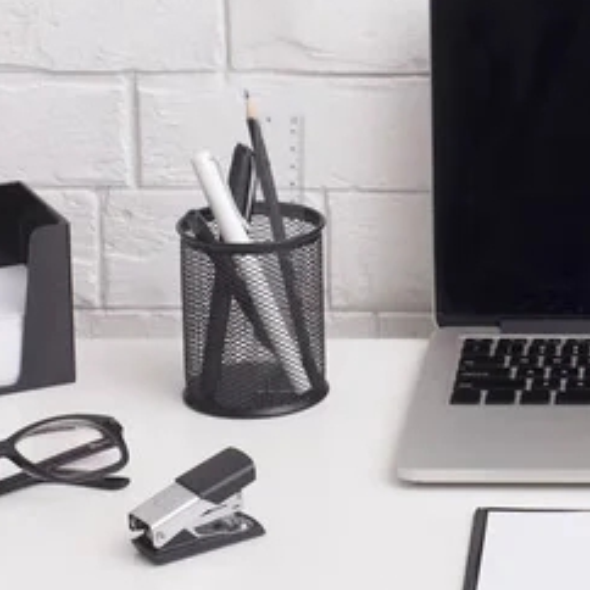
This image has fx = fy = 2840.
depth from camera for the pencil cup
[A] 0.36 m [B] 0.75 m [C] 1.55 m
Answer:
[C]
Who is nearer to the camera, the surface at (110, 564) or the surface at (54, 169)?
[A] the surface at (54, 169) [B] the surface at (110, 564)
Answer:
[B]
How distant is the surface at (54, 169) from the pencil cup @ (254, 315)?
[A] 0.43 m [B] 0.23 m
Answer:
[B]
